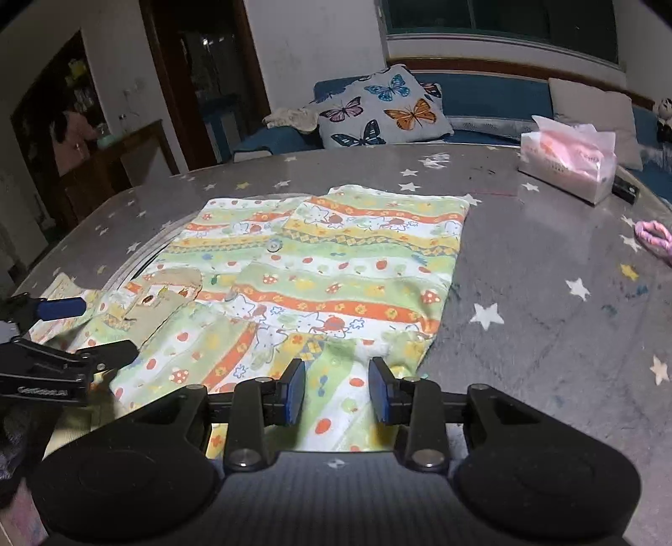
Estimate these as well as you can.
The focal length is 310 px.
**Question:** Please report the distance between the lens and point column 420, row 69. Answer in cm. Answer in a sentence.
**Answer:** From the lens, point column 420, row 69 is about 156.6 centimetres away.

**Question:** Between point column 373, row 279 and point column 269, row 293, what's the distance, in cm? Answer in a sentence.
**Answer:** The actual distance between point column 373, row 279 and point column 269, row 293 is close to 8.3 centimetres.

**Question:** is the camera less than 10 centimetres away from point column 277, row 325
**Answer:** no

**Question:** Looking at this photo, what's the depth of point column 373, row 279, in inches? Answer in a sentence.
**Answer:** Along the camera's viewing axis, point column 373, row 279 is 9.1 inches out.

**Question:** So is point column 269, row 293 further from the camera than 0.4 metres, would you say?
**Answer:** no

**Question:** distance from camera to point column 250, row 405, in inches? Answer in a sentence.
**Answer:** The z-distance from the camera to point column 250, row 405 is 3.1 inches.

